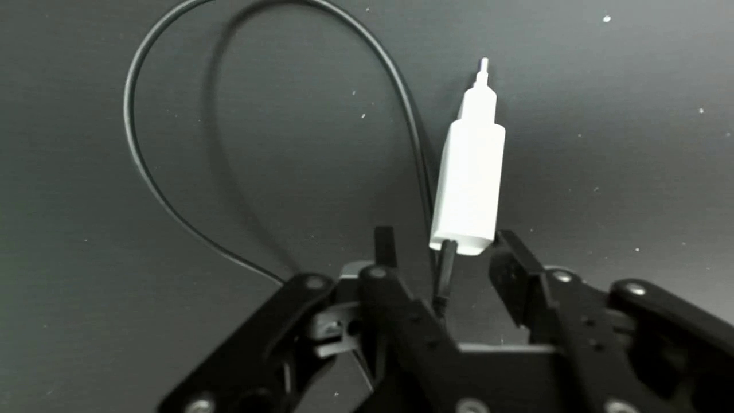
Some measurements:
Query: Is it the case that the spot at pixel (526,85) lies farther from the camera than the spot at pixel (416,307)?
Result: Yes.
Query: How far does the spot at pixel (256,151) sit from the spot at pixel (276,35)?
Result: 6.8 cm.
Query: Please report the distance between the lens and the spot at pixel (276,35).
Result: 22.8 cm.
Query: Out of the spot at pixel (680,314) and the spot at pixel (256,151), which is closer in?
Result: The spot at pixel (680,314).
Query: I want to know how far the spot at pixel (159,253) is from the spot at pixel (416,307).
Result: 26.2 cm.
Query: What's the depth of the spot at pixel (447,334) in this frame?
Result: 9.2 cm.
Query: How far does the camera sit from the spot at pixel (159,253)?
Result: 30.6 cm.
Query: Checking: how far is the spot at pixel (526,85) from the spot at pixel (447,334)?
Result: 15.6 cm.
